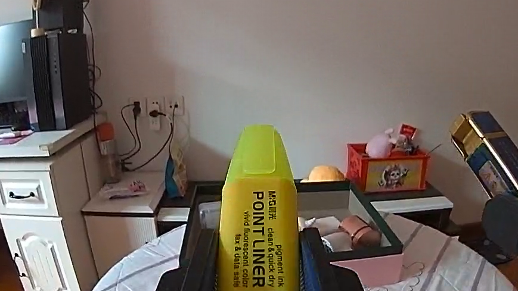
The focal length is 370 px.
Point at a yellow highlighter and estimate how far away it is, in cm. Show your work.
Pixel: (257, 259)
Endpoints: (217, 263), (298, 263)
Size in pixels = 298 - 217 = 81 px
True size ≈ 2.4 cm
Distance = focal length × true size / size in pixels = 370 × 2.4 / 81 = 11.0 cm
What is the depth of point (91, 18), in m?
1.463
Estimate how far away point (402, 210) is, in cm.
133.0
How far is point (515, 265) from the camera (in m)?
1.458
